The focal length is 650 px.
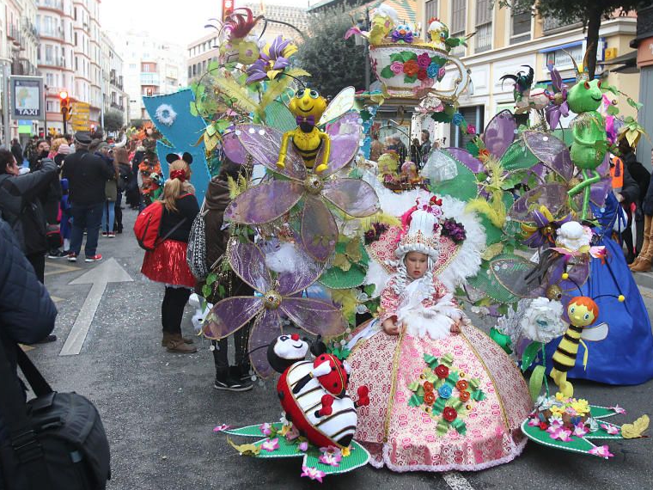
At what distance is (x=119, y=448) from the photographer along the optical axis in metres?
4.16

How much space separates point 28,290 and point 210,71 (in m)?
3.08

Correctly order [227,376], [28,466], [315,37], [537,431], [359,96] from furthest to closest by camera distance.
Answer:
[315,37]
[359,96]
[227,376]
[537,431]
[28,466]

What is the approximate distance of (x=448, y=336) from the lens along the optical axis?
394 centimetres

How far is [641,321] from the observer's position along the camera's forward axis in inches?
204

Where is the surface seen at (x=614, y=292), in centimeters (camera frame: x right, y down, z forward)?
(242, 40, 538)

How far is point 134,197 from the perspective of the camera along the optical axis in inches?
674

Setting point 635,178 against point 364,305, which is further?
point 635,178

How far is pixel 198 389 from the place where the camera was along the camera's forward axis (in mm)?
5189

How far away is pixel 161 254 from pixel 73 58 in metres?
81.8

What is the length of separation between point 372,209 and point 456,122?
2.63m

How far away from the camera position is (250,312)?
13.7ft

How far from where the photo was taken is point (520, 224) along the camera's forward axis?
14.2 feet

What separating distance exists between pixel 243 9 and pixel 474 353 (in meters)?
3.18

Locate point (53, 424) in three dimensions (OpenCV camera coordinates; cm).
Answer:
(-86, 57, 210)

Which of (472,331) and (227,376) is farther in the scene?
(227,376)

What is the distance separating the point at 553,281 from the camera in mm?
4023

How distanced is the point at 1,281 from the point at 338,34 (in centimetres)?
2778

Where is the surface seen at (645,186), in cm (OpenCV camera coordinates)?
(482, -89, 969)

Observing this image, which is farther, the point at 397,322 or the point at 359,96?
the point at 359,96

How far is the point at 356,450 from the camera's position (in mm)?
3551

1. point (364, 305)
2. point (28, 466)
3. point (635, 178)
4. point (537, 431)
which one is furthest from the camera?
point (635, 178)

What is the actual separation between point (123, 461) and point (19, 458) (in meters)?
2.05
